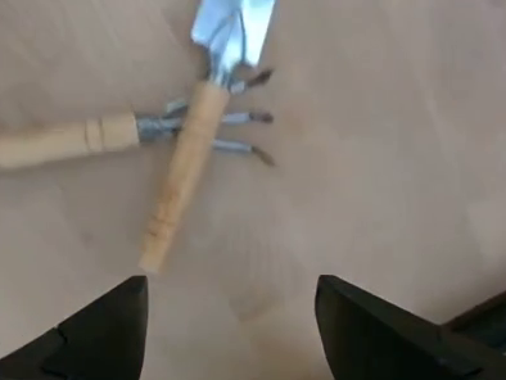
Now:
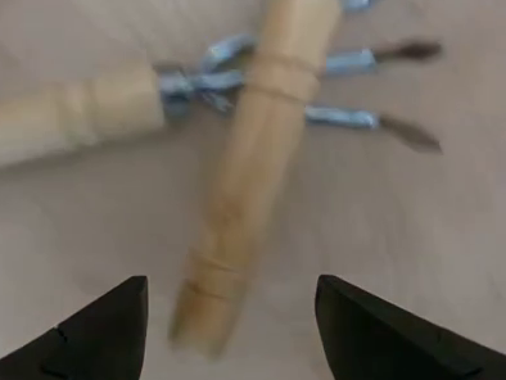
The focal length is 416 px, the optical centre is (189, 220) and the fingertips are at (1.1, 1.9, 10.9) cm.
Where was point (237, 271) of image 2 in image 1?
[175, 225]
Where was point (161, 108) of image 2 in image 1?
[137, 136]
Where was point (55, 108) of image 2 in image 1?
[83, 133]
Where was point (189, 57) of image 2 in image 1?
[153, 109]
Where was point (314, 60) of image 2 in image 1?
[215, 119]
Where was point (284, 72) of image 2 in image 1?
[200, 124]
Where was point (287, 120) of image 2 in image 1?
[202, 147]
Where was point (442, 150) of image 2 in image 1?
[281, 167]
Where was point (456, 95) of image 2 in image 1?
[288, 140]
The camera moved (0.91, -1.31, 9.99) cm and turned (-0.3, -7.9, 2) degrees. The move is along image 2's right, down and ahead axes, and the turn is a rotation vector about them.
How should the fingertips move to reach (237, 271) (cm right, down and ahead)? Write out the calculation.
Match in image 1: (175, 225)
Lens distortion: small
Without the rotation = (175, 225) rotated by (0.3, 7.9, -2) degrees = (233, 222)
Parallax in y = 222 - 271 = -49 px
Pixels from centre = 222 - 220 = 2 px
Depth = (focal length * move down - pixels from centre * move ahead) / parallax = (416 * (-1.31) - 2 * 9.99) / (-49) = (-544.96 - 19.98) / (-49) = -564.94 / (-49) = 11.5 cm
Right of the camera = (x - centre x) * depth / focal length = (237 - 189) * 11.5 / 416 = 1.3 cm
Down from the camera = (y - centre y) * depth / focal length = (271 - 220) * 11.5 / 416 = 1.4 cm
Offset = (right, down, depth) - fingertips = (1.3, 1.4, 11.5) - (1.1, 1.9, 10.9) = (0.2, -0.5, 0.6) cm
Between the fingers? maybe
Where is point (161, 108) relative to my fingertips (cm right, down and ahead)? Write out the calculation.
Match in image 1: (137, 136)
Lens distortion: small
Without the rotation = (137, 136) rotated by (0.3, 7.9, -2) degrees = (192, 135)
Parallax in x = 192 - 161 = 31 px
Pixels from centre = 192 - 189 = 3 px
Depth = (focal length * move right - pixels from centre * move ahead) / parallax = (416 * 0.91 - 3 * 9.99) / 31 = (378.56 - 29.97) / 31 = 348.59 / 31 = 11.2 cm
Right of the camera = (x - centre x) * depth / focal length = (161 - 189) * 11.2 / 416 = -0.8 cm
Down from the camera = (y - centre y) * depth / focal length = (108 - 220) * 11.2 / 416 = -3.0 cm
Offset = (right, down, depth) - fingertips = (-0.8, -3.0, 11.2) - (1.1, 1.9, 10.9) = (-1.9, -4.9, 0.3) cm
Between the fingers? no
